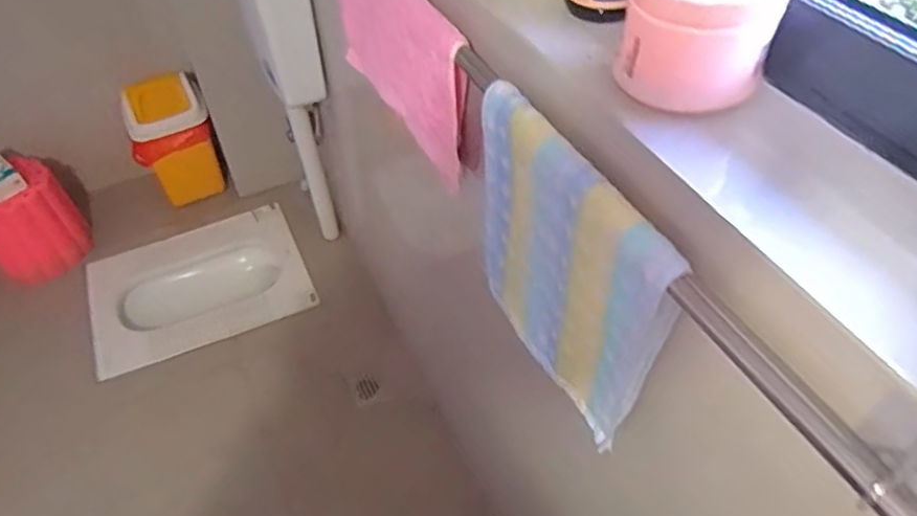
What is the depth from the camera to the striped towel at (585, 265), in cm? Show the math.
Opposite edges: (497, 81), (604, 451)
True span across the view ≈ 33.5 cm
Span in the image = sqrt((604 - 497)^2 + (451 - 81)^2) = 385 px
Focal length ≈ 650 px
Depth = focal length * true span / span in the image = 650 * 33.5 / 385 = 56.6 cm
